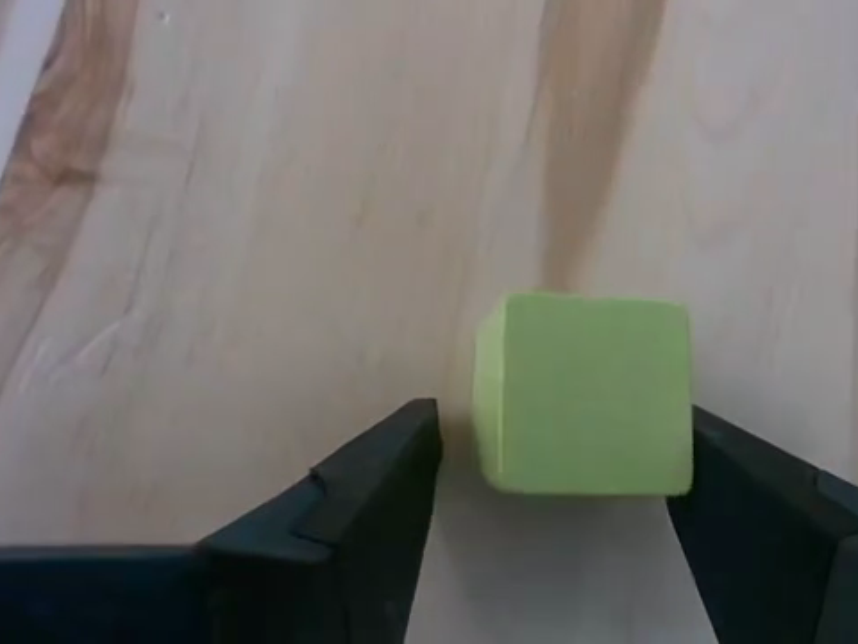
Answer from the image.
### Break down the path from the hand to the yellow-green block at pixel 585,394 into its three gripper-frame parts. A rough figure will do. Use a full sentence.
To land the fingertips on the yellow-green block at pixel 585,394, translate the gripper 0 cm to the right, 2 cm up and 2 cm back.

